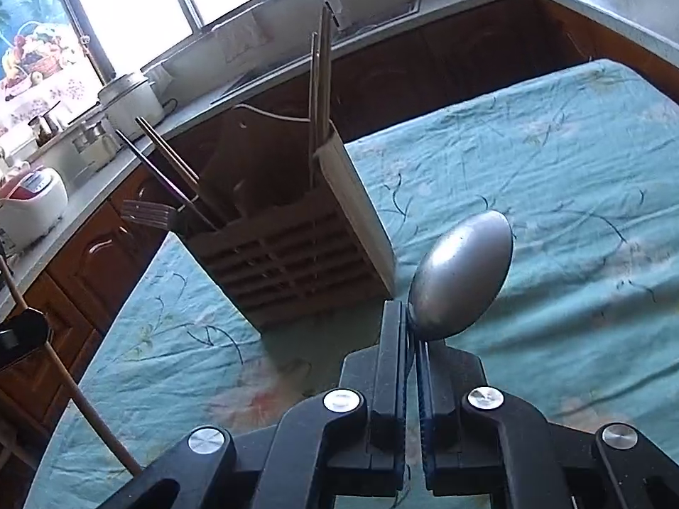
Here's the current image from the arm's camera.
Prompt: What's the spatial distance between the metal spoon at pixel 462,278 and the wooden utensil holder at pixel 290,267 in m?
Response: 0.264

Prompt: the metal spoon at pixel 462,278 how wide
Measure in m.
Response: 0.020

Prompt: distance from camera to the wooden utensil holder at pixel 290,267 in m?
Response: 0.340

Prompt: Determine the length of the metal spoon at pixel 462,278. Measure in m.
Response: 0.038

